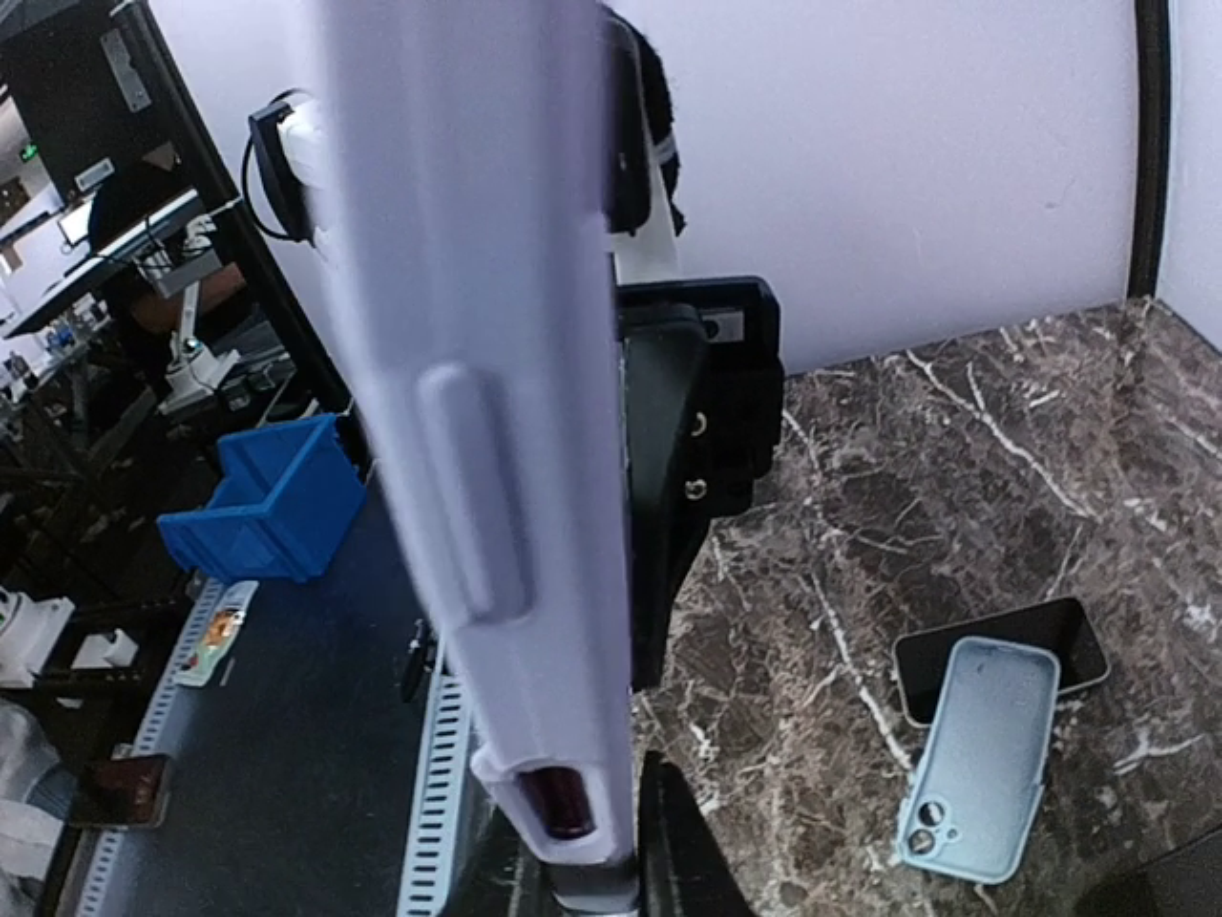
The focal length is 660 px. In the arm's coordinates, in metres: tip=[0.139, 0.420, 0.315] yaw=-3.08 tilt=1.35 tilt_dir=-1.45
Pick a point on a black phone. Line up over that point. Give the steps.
Black phone: at (1054, 625)
Where the gripper would land: below the image
Offset right in the image ≈ 0.240 m
Offset up in the image ≈ 0.168 m
Image right, in the arm's axes = (cos(yaw), sin(yaw)) = (cos(-3.08), sin(-3.08)) = (-0.998, -0.062)
Image up, in the arm's axes = (-sin(yaw), cos(yaw)) = (0.062, -0.998)
Move = offset right · image right + offset up · image up = 0.240 · (-0.998, -0.062) + 0.168 · (0.062, -0.998) = (-0.229, -0.183) m
Target = tip + move = (0.139, 0.420) + (-0.229, -0.183) = (-0.090, 0.237) m
Distance to move = √((-0.229)² + (-0.183)²) = 0.293 m
Lined up before the move (within 0.02 m)? 0.293 ≥ 0.02, so no
